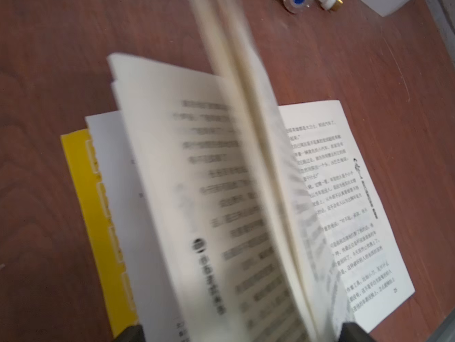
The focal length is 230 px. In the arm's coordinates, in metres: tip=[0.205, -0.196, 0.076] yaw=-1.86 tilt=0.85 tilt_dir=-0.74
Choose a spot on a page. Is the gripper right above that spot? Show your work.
Page: pixel (347, 204)
Where the gripper would land: (196, 303)
Error right in the picture: about 0.149 m
Error up in the picture: about 0.080 m
Picture right, in the arm's axes = (cos(yaw), sin(yaw)) = (cos(-1.86), sin(-1.86)) = (-0.285, -0.958)
Picture up, in the arm's axes = (-sin(yaw), cos(yaw)) = (0.958, -0.285)
Move = error right * picture right + error up * picture up = 0.149 * (-0.285, -0.958) + 0.080 * (0.958, -0.285) = (0.034, -0.166) m
Goal = tip + move = (0.205, -0.196) + (0.034, -0.166) = (0.239, -0.362) m
Distance to move = sqrt(0.034^2 + (-0.166)^2) = 0.169 m
Lined up (within 0.02 m)? 0.169 >= 0.02, so no
